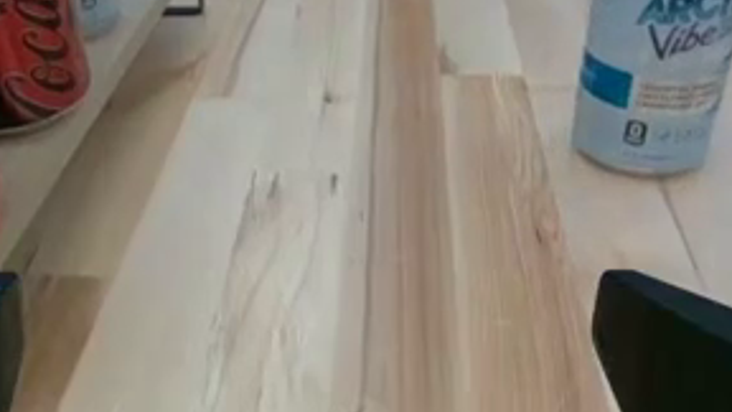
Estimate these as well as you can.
<question>Please compute the straight-line distance between the spot at (120, 44) and the spot at (301, 314).
A) 0.109 meters
B) 0.443 meters
C) 0.174 meters
D) 0.278 meters</question>
<answer>C</answer>
<question>Depth reading at the spot at (169, 405)?
A) 0.528 meters
B) 0.280 meters</question>
<answer>B</answer>
<question>distance camera the spot at (710, 92)
A) 0.175 meters
B) 0.256 meters
C) 0.546 meters
D) 0.374 meters</question>
<answer>D</answer>
<question>What's the camera depth reading for the spot at (196, 230)?
A) 0.673 meters
B) 0.191 meters
C) 0.359 meters
D) 1.262 meters</question>
<answer>C</answer>
<question>Which would the camera see as farther away: the spot at (522, 344) or the spot at (120, 44)?
A) the spot at (120, 44)
B) the spot at (522, 344)</question>
<answer>A</answer>
<question>Where along the depth axis is the spot at (301, 314), counting from the camera?
A) 0.645 meters
B) 0.454 meters
C) 0.225 meters
D) 0.320 meters</question>
<answer>D</answer>
<question>How far off is the spot at (463, 110) from whoever took this picture?
A) 0.444 meters
B) 3.263 meters
C) 1.678 meters
D) 0.863 meters</question>
<answer>A</answer>
<question>Taking depth into account, what's the distance between the spot at (710, 92) and the spot at (196, 230)?
A) 0.227 meters
B) 0.334 meters</question>
<answer>A</answer>
